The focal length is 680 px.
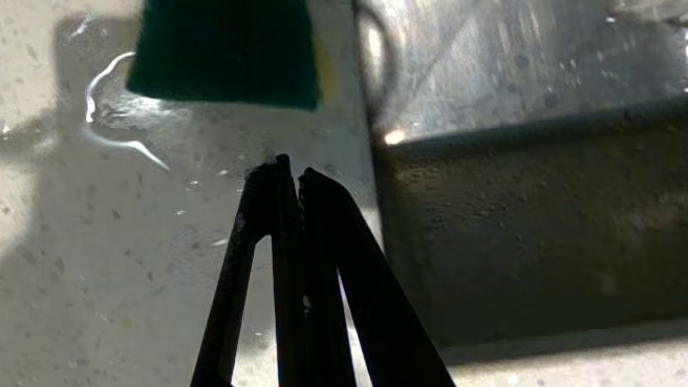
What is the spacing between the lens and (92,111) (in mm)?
203

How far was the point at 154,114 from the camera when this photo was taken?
204 mm

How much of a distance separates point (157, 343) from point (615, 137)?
30.8 centimetres

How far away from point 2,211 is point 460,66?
11.01 inches

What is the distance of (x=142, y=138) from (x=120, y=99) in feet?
0.045

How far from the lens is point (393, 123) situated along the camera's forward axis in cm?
42.0

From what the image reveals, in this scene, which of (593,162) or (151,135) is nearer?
(151,135)

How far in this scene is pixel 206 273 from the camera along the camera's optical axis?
0.722 feet

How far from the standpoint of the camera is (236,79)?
7.39 inches

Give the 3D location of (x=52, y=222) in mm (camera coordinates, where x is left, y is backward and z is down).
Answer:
(95, -212, 9)

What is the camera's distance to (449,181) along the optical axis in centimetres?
42.0

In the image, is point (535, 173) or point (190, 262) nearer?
point (190, 262)

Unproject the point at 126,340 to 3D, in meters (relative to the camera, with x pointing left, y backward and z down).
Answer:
(0.075, -0.226, 0.050)

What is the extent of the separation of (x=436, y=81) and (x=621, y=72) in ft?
0.338

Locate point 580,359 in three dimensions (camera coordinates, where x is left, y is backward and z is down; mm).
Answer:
(-75, -238, 55)

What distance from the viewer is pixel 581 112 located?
0.425 metres

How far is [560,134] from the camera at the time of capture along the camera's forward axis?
42.7 centimetres

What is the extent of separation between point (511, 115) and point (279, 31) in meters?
0.264

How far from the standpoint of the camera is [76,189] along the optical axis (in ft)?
0.686

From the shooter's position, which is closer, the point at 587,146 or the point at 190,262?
the point at 190,262

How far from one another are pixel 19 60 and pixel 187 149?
5.7 cm
